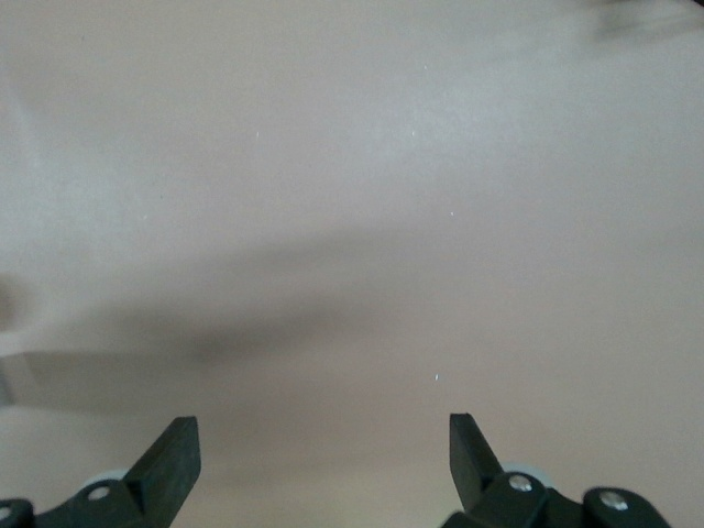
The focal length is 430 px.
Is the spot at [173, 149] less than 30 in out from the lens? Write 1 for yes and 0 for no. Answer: 1
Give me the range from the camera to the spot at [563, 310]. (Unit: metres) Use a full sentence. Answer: The distance from the camera to the spot at [563, 310] is 0.557 m.
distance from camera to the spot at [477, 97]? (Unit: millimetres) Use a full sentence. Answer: The spot at [477, 97] has a depth from the camera of 508 mm.
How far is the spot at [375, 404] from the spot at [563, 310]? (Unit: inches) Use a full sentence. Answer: The Euclidean distance from the spot at [375, 404] to the spot at [563, 310] measures 11.2 in.
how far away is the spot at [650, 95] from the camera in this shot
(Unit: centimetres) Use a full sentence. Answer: Seen from the camera, the spot at [650, 95] lies at a depth of 49.7 cm.
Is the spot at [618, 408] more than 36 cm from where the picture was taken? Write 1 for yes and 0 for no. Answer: 1
